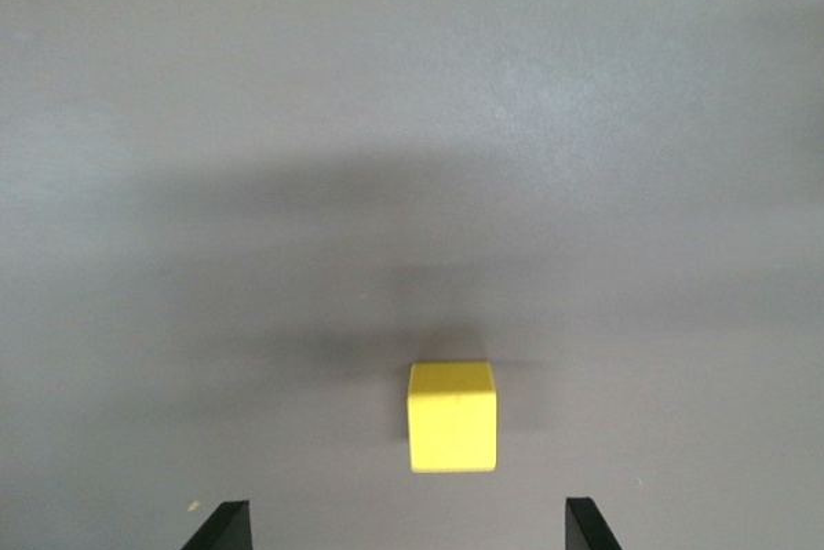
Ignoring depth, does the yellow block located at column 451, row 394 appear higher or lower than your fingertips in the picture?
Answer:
higher
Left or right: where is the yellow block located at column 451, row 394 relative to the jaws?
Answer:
right
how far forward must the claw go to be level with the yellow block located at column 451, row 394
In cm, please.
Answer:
13.9 cm
